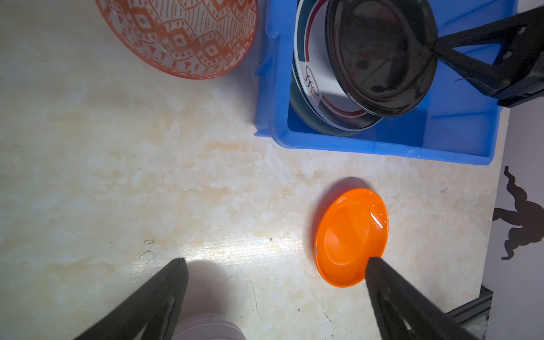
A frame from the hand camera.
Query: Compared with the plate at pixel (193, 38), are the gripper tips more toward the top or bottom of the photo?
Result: bottom
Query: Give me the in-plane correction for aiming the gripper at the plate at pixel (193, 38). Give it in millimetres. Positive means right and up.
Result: -78, 108
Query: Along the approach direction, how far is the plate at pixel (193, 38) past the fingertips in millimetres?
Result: 165
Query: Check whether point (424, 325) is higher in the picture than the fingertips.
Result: no
